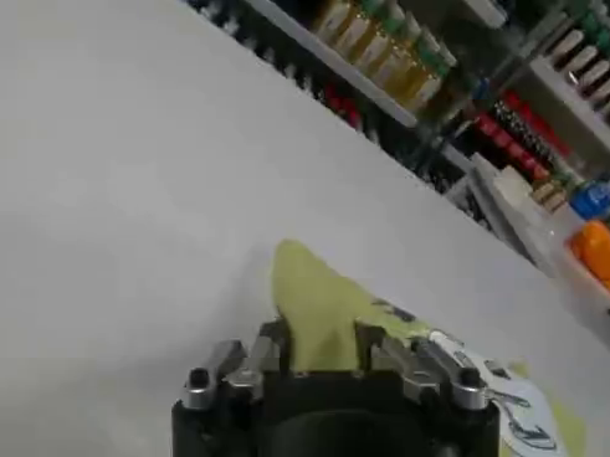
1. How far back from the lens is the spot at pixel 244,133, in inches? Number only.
14.4
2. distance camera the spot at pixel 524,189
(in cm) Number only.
115.0
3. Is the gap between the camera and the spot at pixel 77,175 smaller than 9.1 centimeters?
No
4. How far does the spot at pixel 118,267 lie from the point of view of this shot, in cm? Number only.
19.4
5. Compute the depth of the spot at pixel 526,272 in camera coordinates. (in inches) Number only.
26.2
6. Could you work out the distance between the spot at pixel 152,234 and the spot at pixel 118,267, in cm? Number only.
3.2
